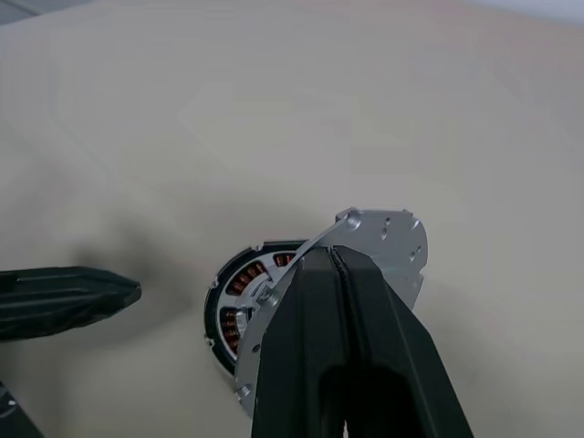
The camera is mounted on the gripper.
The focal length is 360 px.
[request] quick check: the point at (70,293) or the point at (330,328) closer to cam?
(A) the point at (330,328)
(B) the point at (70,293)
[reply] A
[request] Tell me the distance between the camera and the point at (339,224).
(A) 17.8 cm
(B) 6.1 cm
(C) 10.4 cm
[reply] C
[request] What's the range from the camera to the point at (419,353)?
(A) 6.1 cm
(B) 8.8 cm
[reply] A
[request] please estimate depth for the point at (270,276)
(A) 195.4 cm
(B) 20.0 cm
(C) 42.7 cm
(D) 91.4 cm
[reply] B
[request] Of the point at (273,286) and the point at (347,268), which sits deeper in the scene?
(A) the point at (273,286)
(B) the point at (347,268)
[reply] A
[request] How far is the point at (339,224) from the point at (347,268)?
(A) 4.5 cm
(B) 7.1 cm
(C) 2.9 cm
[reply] C
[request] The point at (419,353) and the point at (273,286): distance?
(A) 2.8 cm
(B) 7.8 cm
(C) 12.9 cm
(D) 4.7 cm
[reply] D
